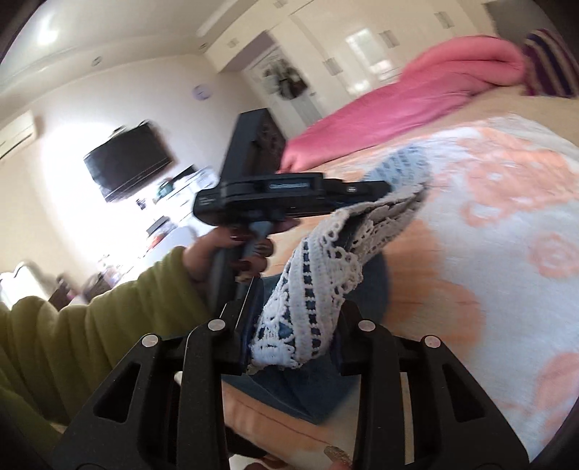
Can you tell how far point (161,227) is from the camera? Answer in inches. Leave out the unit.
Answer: 56.9
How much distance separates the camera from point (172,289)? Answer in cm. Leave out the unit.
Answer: 20.8
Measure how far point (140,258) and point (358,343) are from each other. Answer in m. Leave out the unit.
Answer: 1.716
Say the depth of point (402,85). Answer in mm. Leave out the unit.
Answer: 874
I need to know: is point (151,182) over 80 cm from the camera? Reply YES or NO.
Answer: YES
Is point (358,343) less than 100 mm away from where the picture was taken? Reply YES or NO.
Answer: YES
